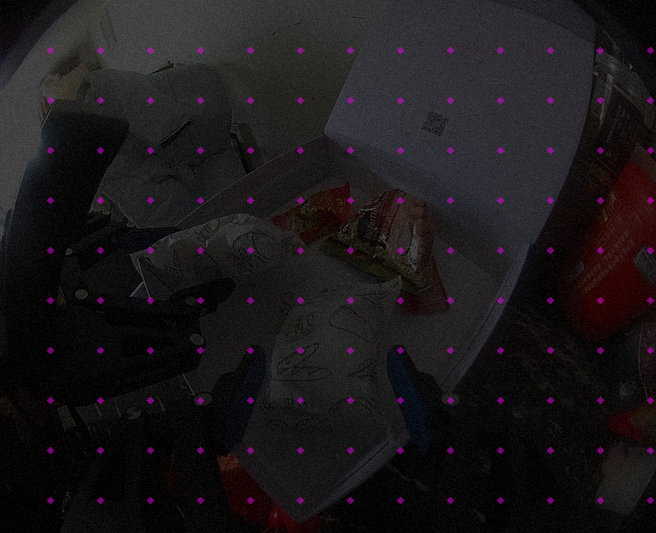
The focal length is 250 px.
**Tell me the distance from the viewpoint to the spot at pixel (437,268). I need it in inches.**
7.8 in.

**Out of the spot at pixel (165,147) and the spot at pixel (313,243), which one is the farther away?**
The spot at pixel (165,147).

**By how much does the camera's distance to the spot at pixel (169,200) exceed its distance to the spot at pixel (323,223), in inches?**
12.7 in.

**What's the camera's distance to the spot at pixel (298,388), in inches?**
4.6 in.

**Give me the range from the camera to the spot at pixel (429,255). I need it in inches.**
6.2 in.

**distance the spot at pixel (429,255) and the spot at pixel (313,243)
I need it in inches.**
4.2 in.

